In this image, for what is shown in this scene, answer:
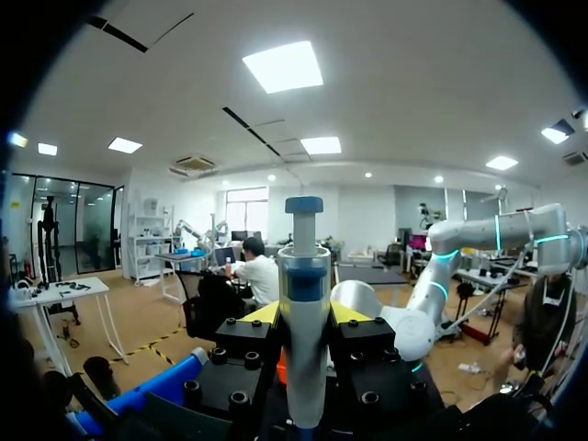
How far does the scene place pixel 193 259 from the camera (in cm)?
274.0

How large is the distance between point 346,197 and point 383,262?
2.007 m

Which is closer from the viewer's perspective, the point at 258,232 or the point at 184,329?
the point at 184,329

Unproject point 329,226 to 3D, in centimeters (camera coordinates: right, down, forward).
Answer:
(71.1, -8.8, 526.0)

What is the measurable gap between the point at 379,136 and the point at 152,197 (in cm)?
498.7

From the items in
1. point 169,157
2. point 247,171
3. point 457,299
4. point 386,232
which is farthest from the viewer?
point 386,232

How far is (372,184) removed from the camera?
5041 mm

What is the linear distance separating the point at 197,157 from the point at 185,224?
173.3 centimetres

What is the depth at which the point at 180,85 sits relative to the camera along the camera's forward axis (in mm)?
1280

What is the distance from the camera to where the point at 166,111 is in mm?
1641

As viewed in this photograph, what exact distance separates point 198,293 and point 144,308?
1.997 m

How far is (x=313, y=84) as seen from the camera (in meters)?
1.470

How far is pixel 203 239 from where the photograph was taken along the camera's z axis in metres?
2.600

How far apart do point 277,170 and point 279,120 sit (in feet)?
6.108

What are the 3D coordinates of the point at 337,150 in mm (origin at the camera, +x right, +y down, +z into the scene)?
(593, -1369, 3129)

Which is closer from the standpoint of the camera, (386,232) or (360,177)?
(360,177)

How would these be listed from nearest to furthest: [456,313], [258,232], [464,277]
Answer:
1. [464,277]
2. [456,313]
3. [258,232]

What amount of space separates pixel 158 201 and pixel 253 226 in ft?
9.585

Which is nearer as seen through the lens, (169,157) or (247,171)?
(169,157)

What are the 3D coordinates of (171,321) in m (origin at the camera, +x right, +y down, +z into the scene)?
(-1.727, 1.198, 1.922)

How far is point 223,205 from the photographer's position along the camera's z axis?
597.5cm

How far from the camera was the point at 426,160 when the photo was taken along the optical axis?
3111 millimetres

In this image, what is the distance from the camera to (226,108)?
186.5cm
